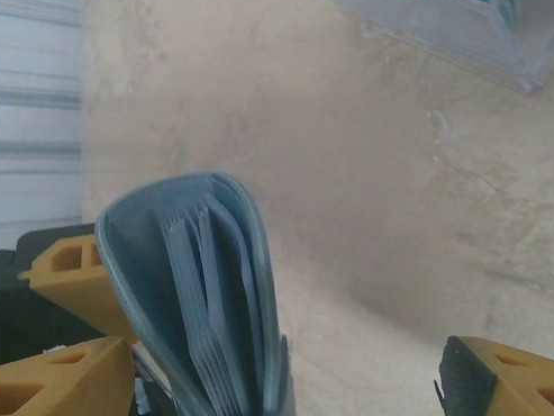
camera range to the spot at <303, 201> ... 24.4 cm
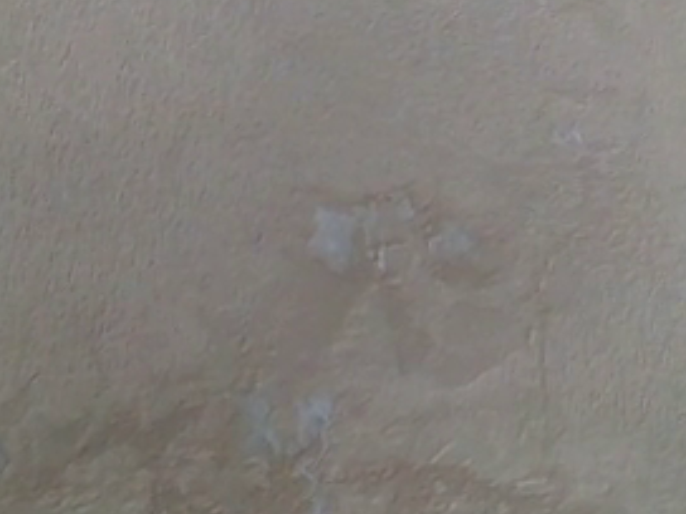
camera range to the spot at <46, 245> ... 14.3 cm
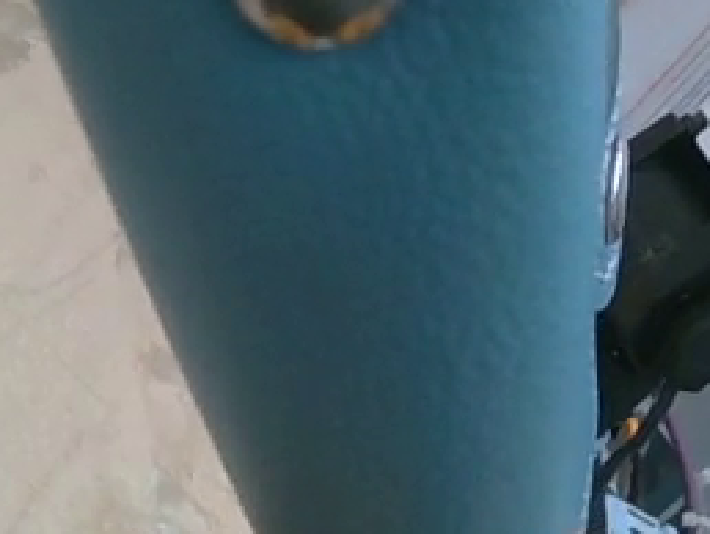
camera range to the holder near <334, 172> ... 4.8 cm
